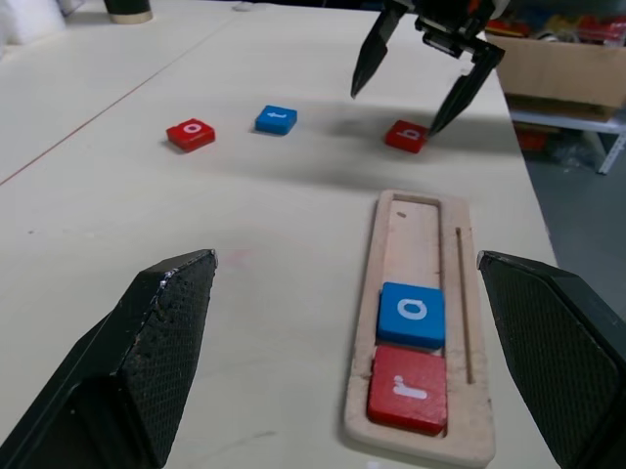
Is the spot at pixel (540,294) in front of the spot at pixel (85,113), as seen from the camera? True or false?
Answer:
True.
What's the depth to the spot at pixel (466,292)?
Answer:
Around 8.5 in.
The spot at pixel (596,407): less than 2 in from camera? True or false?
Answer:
False.
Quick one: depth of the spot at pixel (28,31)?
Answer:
Around 21.6 in.
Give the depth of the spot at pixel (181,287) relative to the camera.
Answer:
Around 3.1 in.
